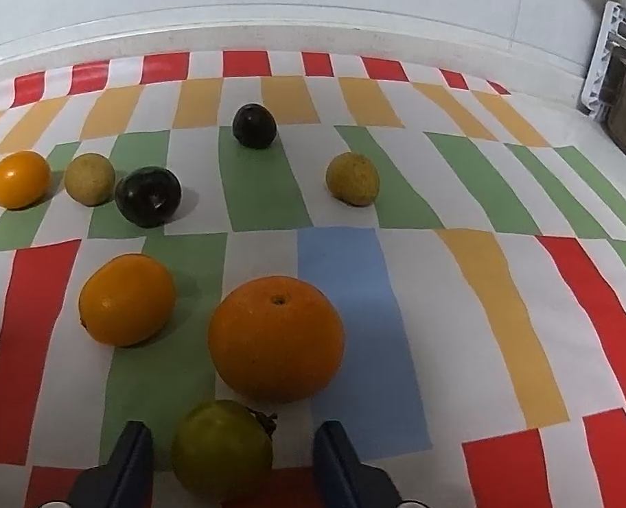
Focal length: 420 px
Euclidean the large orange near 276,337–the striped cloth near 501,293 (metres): 0.120
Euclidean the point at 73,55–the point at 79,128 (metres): 0.130
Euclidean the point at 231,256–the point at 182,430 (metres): 0.092
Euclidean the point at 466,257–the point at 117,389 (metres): 0.164
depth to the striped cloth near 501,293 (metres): 0.183
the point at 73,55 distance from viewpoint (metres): 0.330
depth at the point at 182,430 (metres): 0.099
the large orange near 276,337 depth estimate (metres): 0.114
